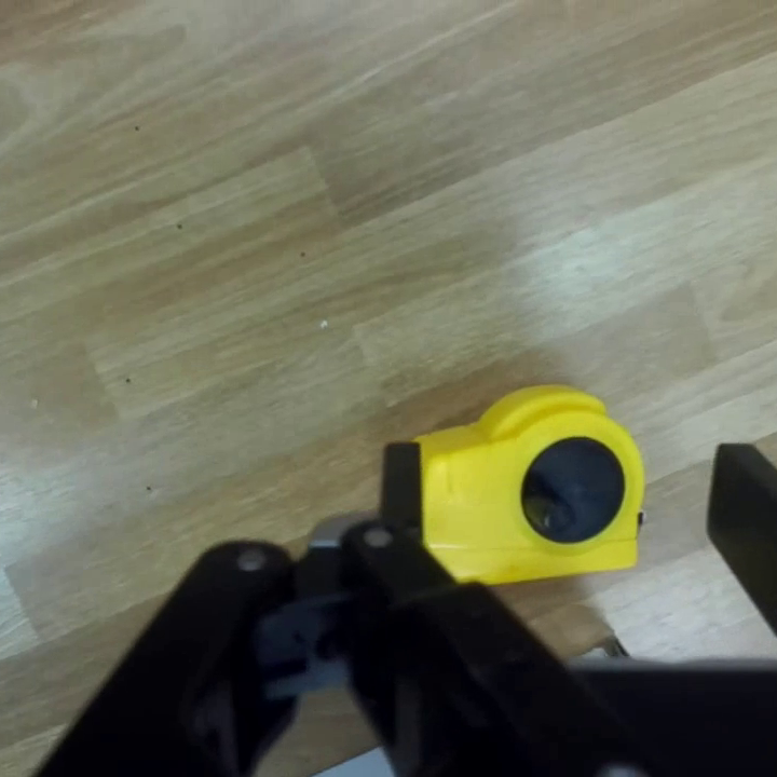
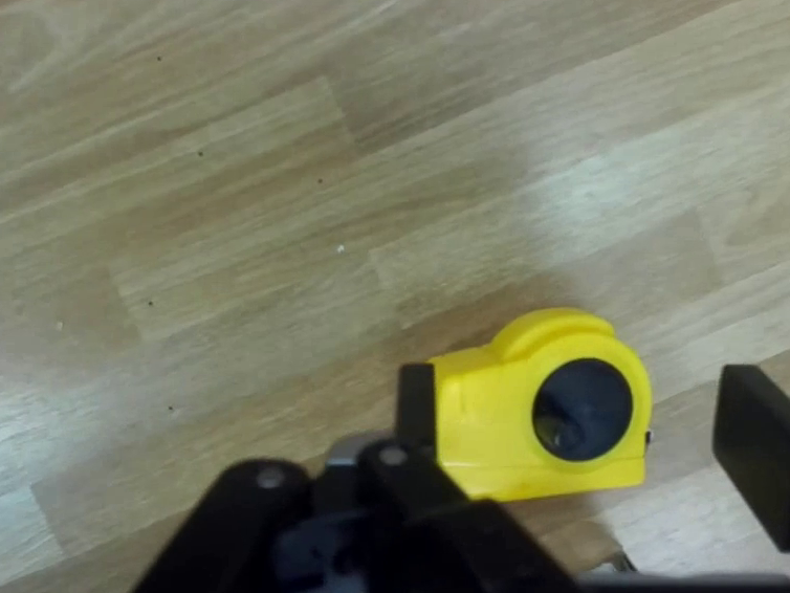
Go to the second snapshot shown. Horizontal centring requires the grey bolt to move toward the right.
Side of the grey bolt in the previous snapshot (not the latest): left.
